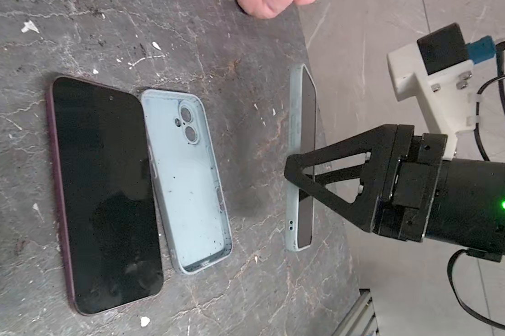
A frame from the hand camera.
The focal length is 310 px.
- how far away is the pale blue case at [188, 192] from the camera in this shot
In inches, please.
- ~11.0 in
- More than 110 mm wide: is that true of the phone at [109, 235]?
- nope
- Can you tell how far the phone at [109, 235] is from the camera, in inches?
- ~8.3 in
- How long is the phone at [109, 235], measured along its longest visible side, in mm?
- ~146 mm
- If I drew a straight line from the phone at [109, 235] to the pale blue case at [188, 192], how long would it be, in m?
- ~0.092 m
